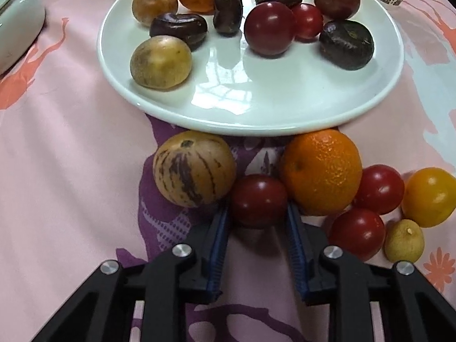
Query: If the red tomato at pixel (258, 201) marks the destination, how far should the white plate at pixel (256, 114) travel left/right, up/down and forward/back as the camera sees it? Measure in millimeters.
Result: Right by 1 millimetre / down by 45 millimetres / back by 40 millimetres
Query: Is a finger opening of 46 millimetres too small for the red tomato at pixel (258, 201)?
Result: No
